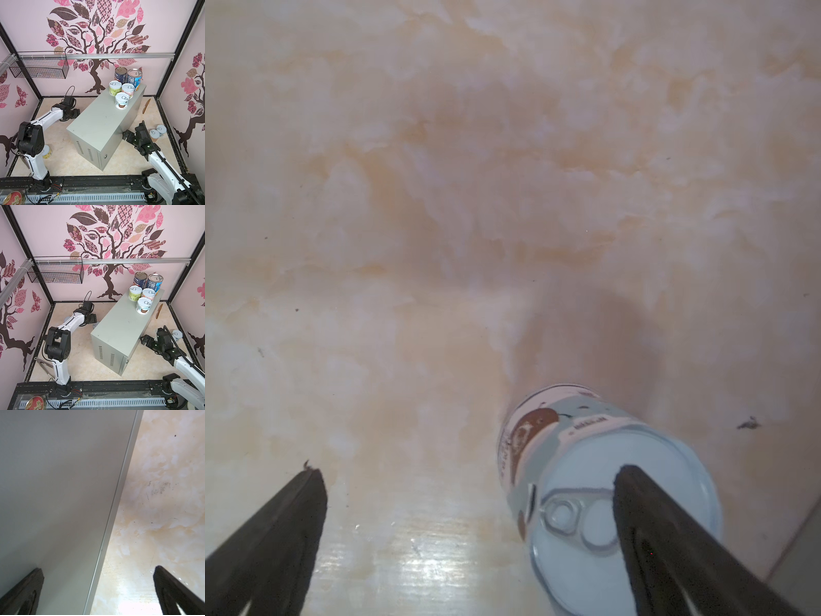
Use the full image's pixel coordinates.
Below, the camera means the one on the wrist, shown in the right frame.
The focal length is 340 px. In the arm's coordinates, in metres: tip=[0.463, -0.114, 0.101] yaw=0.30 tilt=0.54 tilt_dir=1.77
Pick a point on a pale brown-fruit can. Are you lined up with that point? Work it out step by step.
Pale brown-fruit can: pixel (570, 463)
Where the gripper would land: (452, 408)
Error right in the image: about 0.041 m
Error up in the image: about -0.005 m
Image right, in the arm's axes = (cos(yaw), sin(yaw)) = (cos(0.30), sin(0.30)) = (0.955, 0.296)
Image up, in the arm's axes = (-sin(yaw), cos(yaw)) = (-0.296, 0.955)
Move = error right * image right + error up * image up = 0.041 * (0.955, 0.296) + (-0.005) * (-0.296, 0.955) = (0.041, 0.007) m
Target = tip + move = (0.463, -0.114) + (0.041, 0.007) = (0.504, -0.107) m
Distance to move = sqrt(0.041^2 + 0.007^2) = 0.042 m
Lined up (within 0.02 m)? 0.042 >= 0.02, so no
